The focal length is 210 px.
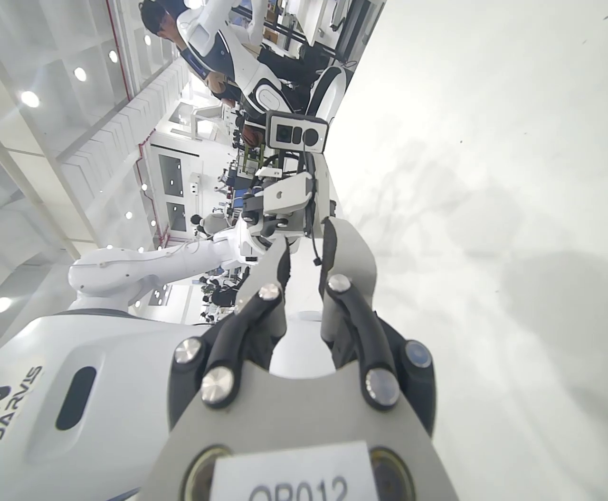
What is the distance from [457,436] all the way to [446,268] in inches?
5.31

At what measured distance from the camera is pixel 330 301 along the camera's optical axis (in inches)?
3.25

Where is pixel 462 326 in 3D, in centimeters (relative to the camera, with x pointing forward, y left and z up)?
(18.2, -12.8, -7.8)

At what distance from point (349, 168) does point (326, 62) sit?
2046mm

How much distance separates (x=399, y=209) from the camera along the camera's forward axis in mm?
268

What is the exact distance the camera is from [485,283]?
6.71 inches

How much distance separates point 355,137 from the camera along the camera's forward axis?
1.277 ft

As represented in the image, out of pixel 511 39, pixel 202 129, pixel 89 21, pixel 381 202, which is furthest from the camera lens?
pixel 202 129

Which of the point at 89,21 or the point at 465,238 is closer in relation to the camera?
the point at 465,238

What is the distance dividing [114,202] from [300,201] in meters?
5.659

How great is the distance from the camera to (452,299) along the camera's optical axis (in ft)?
0.632

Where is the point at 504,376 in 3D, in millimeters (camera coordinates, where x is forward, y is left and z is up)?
(151, -136, -101)

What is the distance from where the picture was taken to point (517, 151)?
0.160 m

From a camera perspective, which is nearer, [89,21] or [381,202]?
[381,202]

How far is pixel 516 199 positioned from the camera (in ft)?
0.519

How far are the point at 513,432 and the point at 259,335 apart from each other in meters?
0.193

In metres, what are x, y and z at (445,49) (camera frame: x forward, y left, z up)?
(0.226, -0.140, 0.199)

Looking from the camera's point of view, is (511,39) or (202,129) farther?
(202,129)

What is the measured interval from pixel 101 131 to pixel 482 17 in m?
5.321

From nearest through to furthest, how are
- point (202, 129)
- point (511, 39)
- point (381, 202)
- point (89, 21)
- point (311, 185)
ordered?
1. point (311, 185)
2. point (511, 39)
3. point (381, 202)
4. point (89, 21)
5. point (202, 129)

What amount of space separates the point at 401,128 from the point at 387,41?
0.159 m

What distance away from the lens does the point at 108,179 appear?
3831mm

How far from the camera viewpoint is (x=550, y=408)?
0.419 ft
